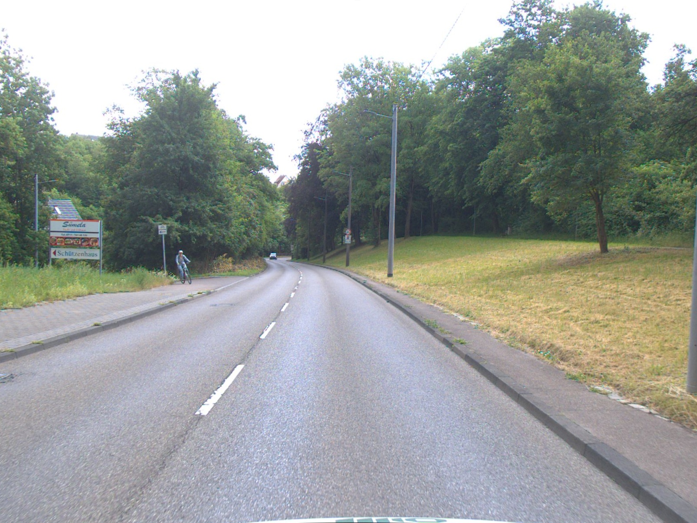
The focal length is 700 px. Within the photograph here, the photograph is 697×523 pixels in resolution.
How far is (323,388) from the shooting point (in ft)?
26.9

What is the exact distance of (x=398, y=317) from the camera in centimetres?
1717

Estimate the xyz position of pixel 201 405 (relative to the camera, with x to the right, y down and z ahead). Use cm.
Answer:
(-151, 141, 727)

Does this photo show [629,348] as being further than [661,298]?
No

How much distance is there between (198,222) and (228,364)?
1437 inches

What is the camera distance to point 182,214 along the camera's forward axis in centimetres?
4404

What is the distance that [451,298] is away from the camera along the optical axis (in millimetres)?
20373

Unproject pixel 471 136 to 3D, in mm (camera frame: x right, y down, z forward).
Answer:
(11643, -11295, 66721)

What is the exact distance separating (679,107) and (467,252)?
23512mm

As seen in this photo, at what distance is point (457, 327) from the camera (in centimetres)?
1407

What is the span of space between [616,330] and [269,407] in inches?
259

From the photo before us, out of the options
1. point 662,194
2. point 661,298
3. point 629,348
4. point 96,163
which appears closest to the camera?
point 629,348

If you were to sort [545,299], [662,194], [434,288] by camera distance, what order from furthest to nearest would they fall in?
1. [662,194]
2. [434,288]
3. [545,299]

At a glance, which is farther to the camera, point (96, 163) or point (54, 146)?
point (96, 163)

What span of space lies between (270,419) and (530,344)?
6.15 meters

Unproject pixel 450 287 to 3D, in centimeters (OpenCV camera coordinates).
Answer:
(363, 89, 2504)

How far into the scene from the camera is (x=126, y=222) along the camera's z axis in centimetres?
4861

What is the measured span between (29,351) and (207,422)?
17.6 ft

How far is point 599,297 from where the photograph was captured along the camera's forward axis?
16538 mm

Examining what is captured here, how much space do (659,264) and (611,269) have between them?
1.53m

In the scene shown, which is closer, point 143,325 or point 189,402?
point 189,402

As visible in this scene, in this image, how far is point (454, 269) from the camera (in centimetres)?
3513

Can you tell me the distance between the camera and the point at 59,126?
6250 centimetres
